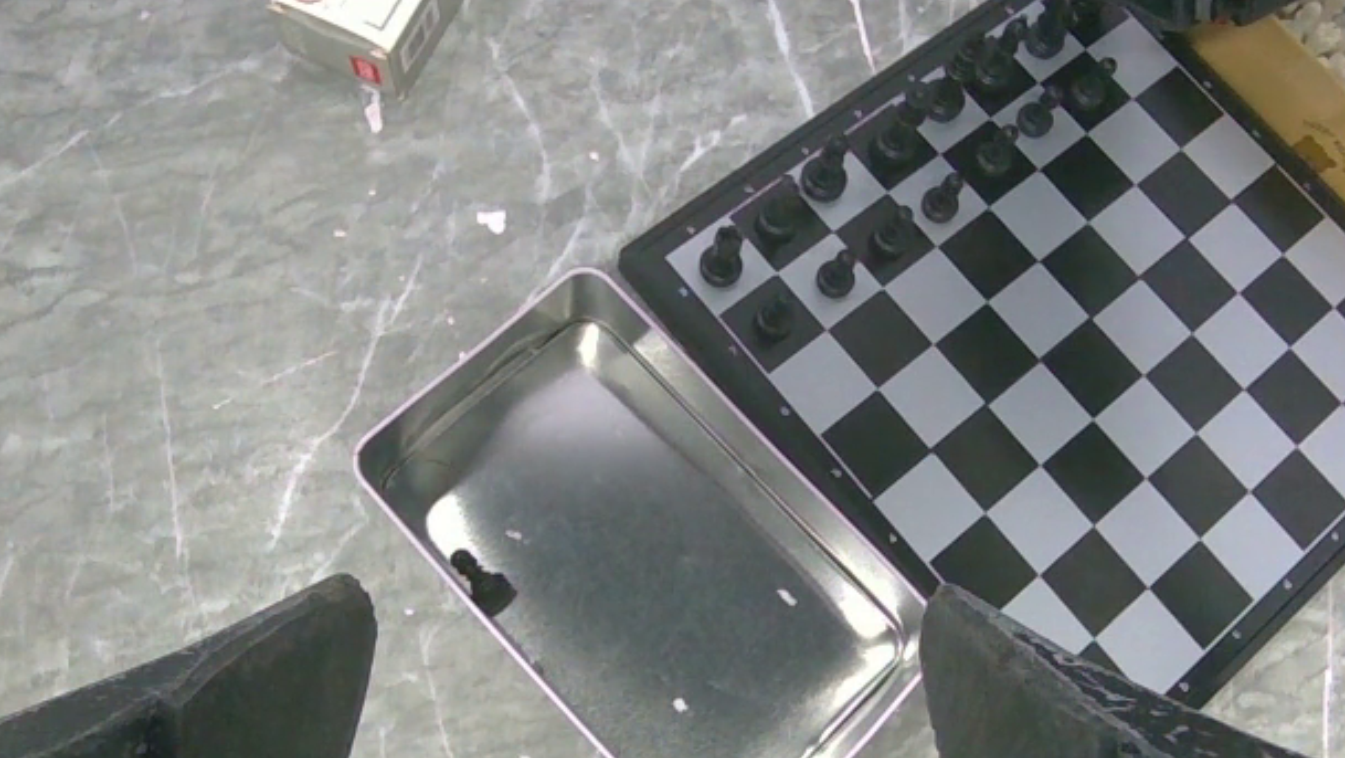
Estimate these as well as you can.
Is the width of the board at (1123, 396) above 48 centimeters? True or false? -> false
